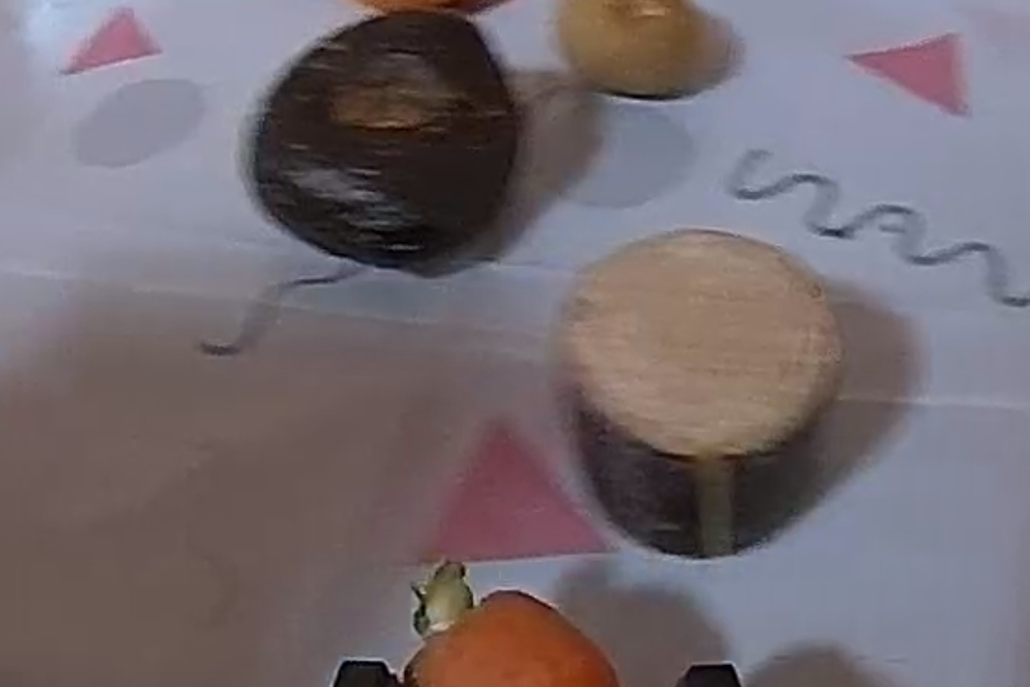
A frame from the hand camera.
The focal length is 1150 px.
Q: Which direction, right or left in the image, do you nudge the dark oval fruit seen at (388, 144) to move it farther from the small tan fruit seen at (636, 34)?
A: Left
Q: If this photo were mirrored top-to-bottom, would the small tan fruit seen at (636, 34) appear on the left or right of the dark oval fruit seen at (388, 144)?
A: Right
